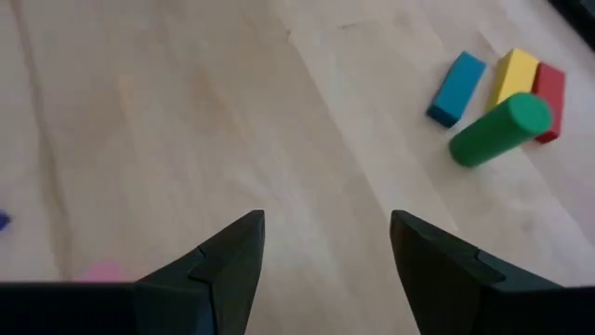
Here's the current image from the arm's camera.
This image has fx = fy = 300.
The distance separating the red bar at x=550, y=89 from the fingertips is 27.1 cm.
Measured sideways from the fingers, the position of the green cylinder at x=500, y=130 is 11.9 cm right.
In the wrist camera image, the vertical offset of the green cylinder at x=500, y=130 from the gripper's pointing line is 1.0 cm up.
